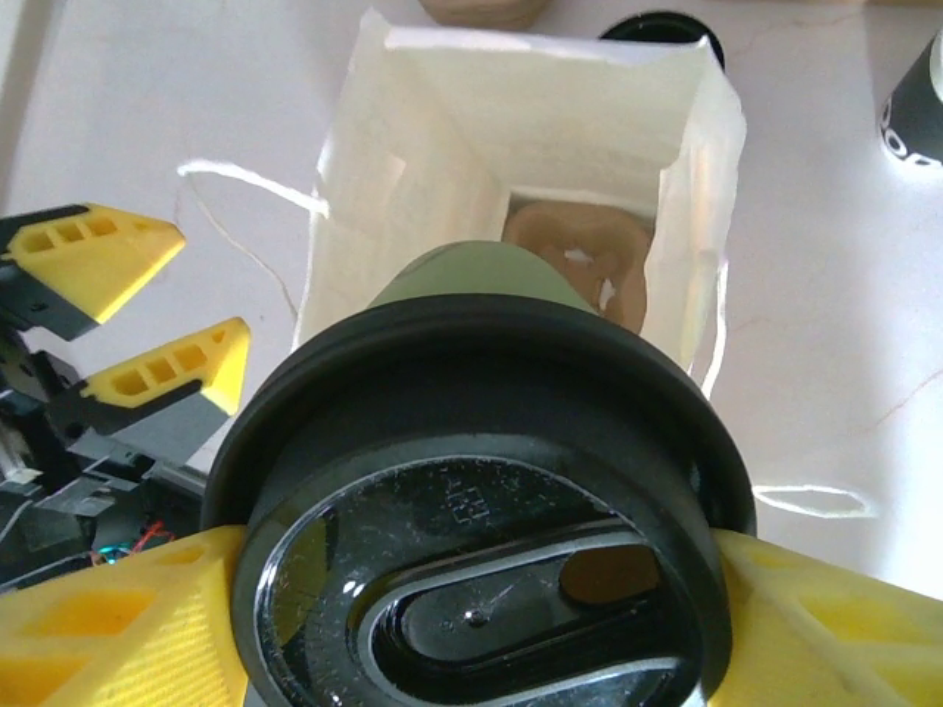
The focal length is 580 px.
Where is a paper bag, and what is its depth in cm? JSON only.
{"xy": [410, 148], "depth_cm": 24.4}
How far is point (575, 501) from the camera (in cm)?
7.7
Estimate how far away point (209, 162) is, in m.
0.517
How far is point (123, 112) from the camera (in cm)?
54.3
